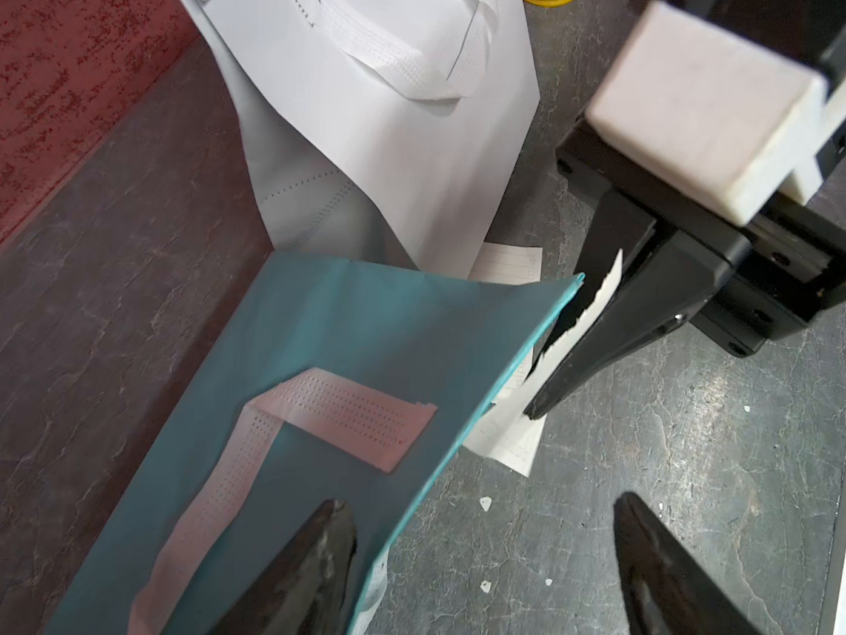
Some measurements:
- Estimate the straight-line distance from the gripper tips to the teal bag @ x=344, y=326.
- Something like 122 millimeters.
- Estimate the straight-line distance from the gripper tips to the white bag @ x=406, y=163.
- Something like 191 millimeters.
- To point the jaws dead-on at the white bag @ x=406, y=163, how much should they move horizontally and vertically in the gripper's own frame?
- Shift 44 millimeters to the left and 39 millimeters up.
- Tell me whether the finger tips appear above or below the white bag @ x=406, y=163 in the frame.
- In the frame, the finger tips are below the white bag @ x=406, y=163.
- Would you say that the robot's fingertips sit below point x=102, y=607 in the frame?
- No.
